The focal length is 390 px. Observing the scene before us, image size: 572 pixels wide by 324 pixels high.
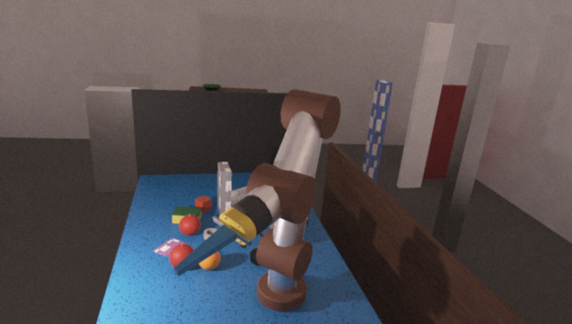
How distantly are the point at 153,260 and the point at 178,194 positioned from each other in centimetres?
45.2

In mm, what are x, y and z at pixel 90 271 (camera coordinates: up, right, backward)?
(-599, -1078, -2131)

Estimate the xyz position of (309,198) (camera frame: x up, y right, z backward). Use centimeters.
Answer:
(-7.6, 4.9, -79.8)

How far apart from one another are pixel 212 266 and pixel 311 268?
11.48 inches

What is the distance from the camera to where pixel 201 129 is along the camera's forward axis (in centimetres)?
169.7

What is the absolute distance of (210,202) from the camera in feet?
4.76

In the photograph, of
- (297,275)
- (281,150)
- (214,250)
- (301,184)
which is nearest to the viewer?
(214,250)

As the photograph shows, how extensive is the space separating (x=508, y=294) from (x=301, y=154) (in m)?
1.99

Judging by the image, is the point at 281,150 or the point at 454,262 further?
the point at 454,262

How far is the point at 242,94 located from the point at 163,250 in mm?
768

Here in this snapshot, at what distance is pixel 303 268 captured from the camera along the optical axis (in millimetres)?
990

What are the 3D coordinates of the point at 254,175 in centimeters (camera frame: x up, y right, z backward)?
(-2.8, -6.4, -78.5)

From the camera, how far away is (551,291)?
2.25m

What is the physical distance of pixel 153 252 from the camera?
118.4 cm

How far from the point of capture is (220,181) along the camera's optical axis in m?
1.36

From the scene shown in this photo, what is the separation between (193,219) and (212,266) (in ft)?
0.72

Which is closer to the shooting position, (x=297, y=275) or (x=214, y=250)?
(x=214, y=250)

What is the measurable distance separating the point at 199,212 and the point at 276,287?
1.600ft

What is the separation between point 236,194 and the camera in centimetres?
160.2

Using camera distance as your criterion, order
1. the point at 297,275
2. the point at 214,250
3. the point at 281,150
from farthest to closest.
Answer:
1. the point at 297,275
2. the point at 281,150
3. the point at 214,250

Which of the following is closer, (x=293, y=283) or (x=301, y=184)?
(x=301, y=184)

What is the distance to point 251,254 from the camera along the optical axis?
1180 millimetres

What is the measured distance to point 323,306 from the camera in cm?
101.5
